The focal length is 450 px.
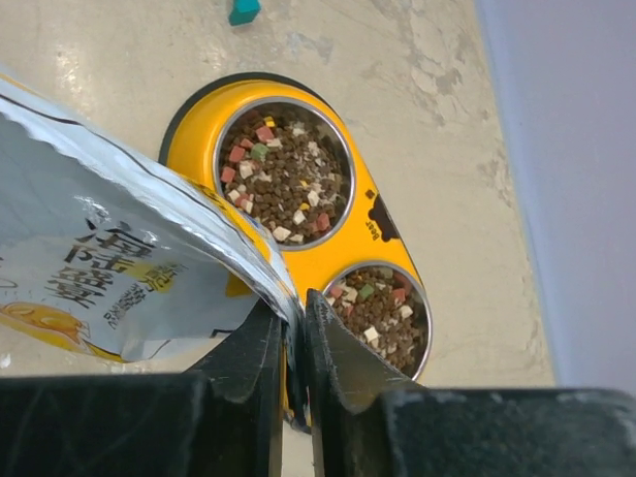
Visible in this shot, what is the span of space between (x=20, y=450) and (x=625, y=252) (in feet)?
2.078

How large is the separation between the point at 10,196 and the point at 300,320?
9.6cm

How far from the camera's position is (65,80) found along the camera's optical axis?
1.184 feet

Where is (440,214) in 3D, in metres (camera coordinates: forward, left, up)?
(0.541, -0.145, 0.029)

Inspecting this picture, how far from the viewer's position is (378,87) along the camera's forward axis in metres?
0.512

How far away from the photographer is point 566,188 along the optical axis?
57.8 cm

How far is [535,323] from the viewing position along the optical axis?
605 mm

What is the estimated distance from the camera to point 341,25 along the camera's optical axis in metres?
0.494

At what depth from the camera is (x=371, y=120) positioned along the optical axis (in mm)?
503

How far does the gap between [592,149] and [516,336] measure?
0.246 metres

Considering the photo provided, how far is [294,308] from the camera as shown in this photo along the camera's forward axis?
0.120 m

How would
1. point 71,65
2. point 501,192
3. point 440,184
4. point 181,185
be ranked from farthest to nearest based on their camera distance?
point 501,192
point 440,184
point 71,65
point 181,185

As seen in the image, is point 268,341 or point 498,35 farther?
point 498,35

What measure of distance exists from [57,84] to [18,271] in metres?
0.252

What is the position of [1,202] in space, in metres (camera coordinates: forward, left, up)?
(0.136, 0.099, 0.011)

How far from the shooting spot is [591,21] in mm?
514

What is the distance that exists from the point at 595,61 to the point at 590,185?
0.142 m

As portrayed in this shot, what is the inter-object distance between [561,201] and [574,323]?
165 millimetres

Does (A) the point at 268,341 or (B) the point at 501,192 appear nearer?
(A) the point at 268,341

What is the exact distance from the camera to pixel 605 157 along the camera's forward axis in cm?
53.2

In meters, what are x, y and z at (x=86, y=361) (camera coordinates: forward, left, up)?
(0.351, 0.187, -0.099)

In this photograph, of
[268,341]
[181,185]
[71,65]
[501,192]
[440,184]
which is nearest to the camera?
[268,341]
